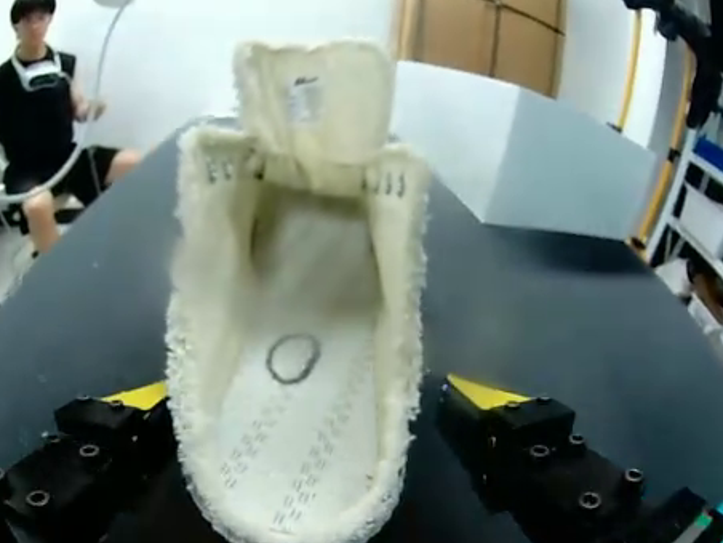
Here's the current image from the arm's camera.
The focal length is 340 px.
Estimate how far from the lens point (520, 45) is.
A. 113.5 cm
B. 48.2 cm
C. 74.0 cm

A

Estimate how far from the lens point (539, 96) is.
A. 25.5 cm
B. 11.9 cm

A

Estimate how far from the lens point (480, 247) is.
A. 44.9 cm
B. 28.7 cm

B

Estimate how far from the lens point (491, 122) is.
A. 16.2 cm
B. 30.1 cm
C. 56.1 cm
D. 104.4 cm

B

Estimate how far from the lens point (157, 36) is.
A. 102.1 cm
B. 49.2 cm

A

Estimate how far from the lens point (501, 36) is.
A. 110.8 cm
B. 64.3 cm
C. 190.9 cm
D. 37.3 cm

A

